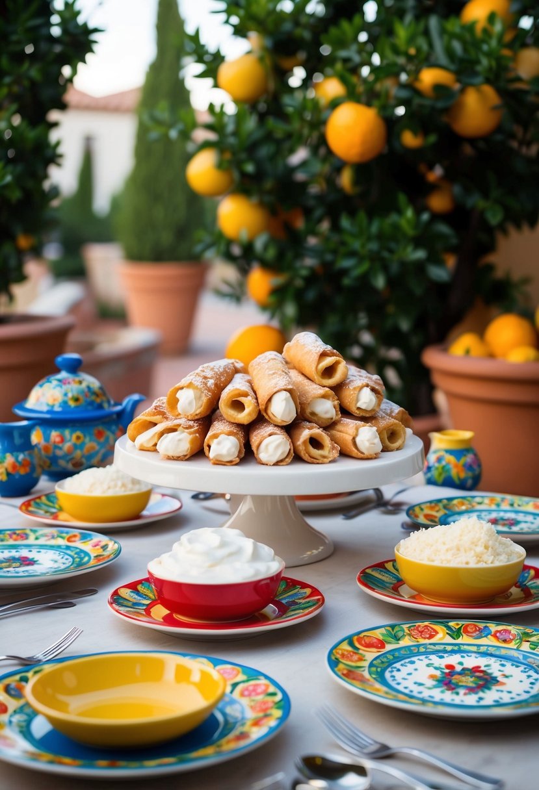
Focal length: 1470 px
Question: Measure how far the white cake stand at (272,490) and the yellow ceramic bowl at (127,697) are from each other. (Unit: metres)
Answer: Best guess: 0.31 meters.

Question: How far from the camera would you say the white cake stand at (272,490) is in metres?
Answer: That's 1.44 meters.

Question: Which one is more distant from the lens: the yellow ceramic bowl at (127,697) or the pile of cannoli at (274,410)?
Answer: The more distant is the pile of cannoli.

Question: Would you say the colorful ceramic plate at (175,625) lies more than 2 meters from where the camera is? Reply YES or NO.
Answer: NO

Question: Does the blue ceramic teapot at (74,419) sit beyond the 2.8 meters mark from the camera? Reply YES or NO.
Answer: NO

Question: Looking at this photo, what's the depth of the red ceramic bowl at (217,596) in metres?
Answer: It's roughly 1.33 meters from the lens.

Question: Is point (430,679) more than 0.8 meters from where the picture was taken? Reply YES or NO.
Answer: YES

